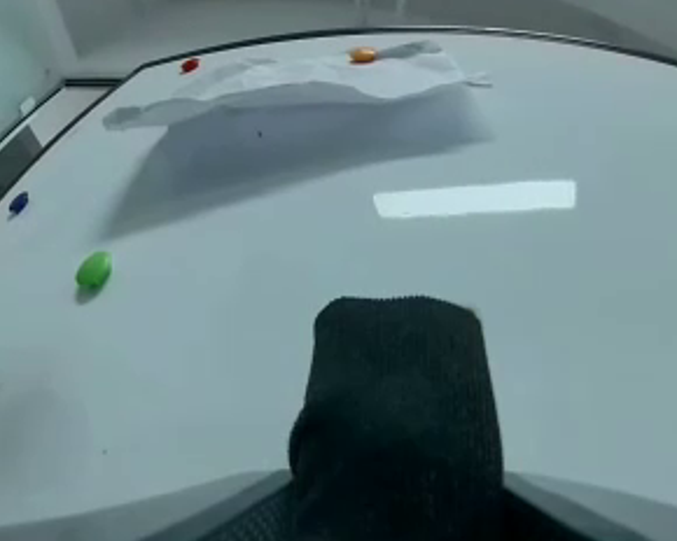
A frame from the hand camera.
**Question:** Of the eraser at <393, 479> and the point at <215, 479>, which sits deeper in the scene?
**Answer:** the point at <215, 479>

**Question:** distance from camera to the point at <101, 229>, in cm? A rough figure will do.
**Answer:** 27 centimetres

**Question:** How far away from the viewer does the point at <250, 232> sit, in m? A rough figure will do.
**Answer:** 0.22 metres

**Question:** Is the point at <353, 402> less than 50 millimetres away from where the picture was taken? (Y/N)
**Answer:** N

